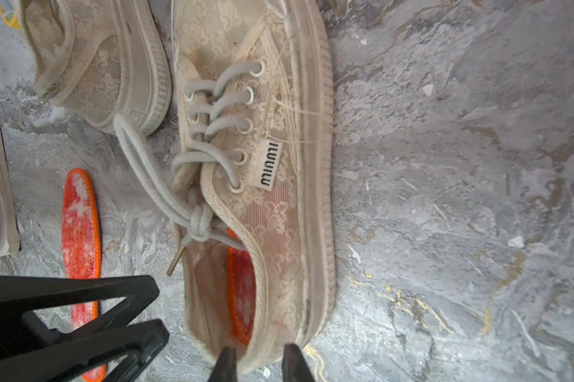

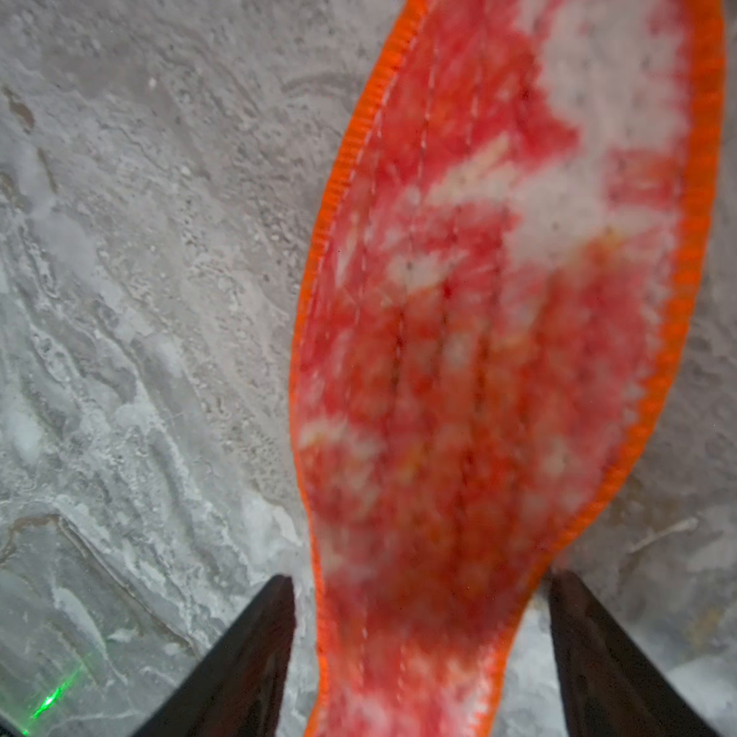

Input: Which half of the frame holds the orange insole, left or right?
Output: Right.
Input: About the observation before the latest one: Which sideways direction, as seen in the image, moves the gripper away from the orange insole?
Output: Right.
